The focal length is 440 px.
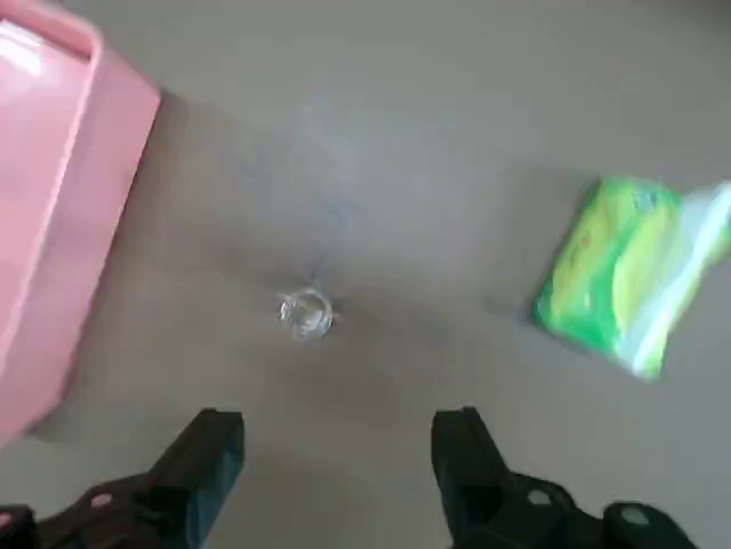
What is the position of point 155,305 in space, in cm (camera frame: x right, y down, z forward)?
(-18.9, 2.4, 39.1)

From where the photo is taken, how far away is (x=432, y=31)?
357mm

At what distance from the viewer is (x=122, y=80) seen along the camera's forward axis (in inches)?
11.84

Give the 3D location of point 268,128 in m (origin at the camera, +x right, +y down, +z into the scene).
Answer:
(-0.084, -0.126, 0.369)

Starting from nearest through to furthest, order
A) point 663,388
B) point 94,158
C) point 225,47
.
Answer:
point 94,158, point 225,47, point 663,388

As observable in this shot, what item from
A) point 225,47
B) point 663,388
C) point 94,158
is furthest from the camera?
point 663,388

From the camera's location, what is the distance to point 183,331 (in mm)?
394

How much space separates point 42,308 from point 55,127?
0.524 ft

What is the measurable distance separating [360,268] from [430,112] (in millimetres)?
143

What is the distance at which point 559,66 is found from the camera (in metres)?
0.36

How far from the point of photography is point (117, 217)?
0.37 m

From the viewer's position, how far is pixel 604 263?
0.33 metres

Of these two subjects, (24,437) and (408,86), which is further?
(24,437)

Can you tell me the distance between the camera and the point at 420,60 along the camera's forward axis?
1.183ft

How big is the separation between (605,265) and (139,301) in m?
0.39

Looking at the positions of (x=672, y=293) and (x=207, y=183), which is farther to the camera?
(x=207, y=183)

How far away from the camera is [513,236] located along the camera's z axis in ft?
1.25

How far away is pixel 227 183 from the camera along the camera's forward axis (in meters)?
0.38

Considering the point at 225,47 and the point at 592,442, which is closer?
the point at 225,47

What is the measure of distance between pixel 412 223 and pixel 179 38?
24.5 cm

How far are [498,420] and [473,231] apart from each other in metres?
0.17

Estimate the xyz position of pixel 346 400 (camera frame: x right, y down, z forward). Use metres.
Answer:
(-0.020, 0.111, 0.403)

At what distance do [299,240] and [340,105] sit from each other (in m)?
0.12
